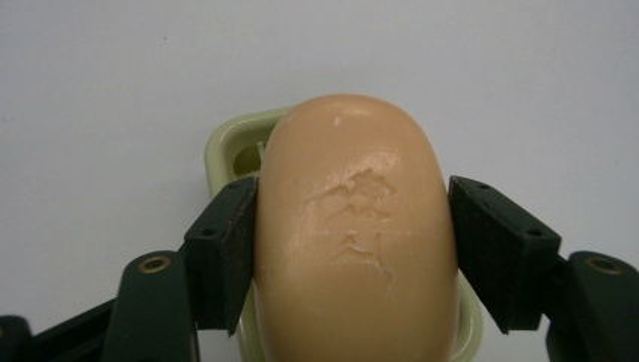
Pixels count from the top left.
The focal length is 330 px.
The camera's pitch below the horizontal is 63°.
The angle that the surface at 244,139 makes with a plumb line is 21°.
